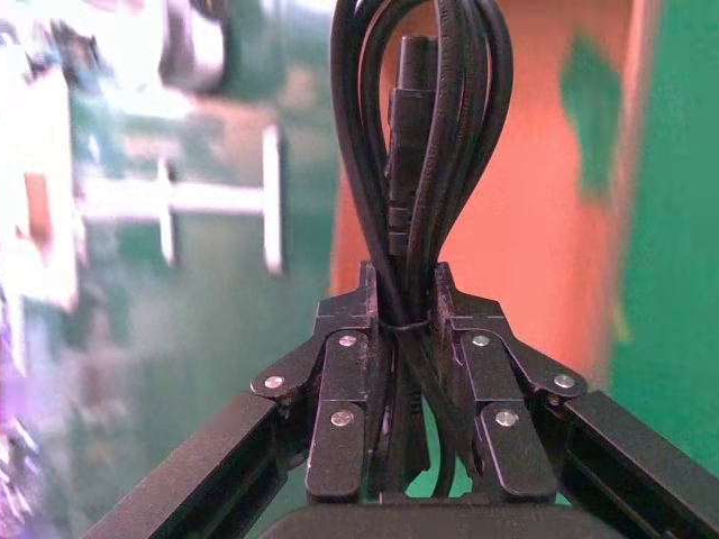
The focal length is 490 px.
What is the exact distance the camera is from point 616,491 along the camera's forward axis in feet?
0.293

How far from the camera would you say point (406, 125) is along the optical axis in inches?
5.51

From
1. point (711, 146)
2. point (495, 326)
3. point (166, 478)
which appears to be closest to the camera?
point (166, 478)

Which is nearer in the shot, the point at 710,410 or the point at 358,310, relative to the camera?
the point at 358,310

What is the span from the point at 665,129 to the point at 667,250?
2.18 inches

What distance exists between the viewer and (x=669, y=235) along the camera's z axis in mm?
219

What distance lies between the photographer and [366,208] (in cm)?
14.7

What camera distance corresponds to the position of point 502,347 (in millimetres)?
115

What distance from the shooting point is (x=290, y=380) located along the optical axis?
108 millimetres

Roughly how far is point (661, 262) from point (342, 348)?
0.180m

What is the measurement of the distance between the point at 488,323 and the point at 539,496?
0.183ft

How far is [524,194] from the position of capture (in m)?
0.275

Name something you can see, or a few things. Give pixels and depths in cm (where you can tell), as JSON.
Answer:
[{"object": "box", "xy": [552, 224], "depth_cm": 26.5}, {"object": "thick cord", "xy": [421, 136]}]

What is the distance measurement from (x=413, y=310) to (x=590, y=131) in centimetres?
16.3

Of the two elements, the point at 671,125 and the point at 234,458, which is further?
the point at 671,125

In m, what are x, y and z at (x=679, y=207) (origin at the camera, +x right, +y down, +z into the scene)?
(0.146, -0.028, 0.217)

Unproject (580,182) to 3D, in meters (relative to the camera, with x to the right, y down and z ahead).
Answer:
(0.116, -0.046, 0.252)

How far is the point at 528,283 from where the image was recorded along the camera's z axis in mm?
277
